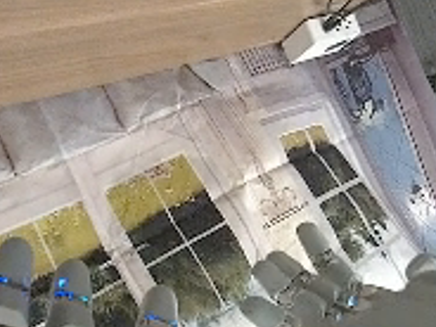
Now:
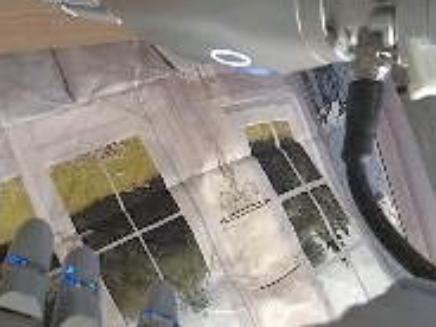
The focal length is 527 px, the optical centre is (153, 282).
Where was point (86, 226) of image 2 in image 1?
[140, 240]
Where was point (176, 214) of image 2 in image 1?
[221, 223]
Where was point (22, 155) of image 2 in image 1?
[82, 182]
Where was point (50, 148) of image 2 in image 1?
[106, 173]
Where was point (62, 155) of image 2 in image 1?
[117, 178]
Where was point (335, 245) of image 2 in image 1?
[373, 240]
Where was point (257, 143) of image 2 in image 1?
[293, 150]
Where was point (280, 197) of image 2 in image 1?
[318, 200]
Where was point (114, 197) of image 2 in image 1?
[165, 213]
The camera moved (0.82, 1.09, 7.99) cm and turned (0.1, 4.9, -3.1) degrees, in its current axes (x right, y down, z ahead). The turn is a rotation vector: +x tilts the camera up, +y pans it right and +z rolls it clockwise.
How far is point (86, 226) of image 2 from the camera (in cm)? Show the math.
Match in image 1: (140, 240)
Lens distortion: small, but non-square pixels can throw off triangulation
Depth ≈ 69.7 cm
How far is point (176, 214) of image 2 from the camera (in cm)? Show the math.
Match in image 1: (221, 223)
Lens distortion: small, but non-square pixels can throw off triangulation
Depth ≈ 74.3 cm
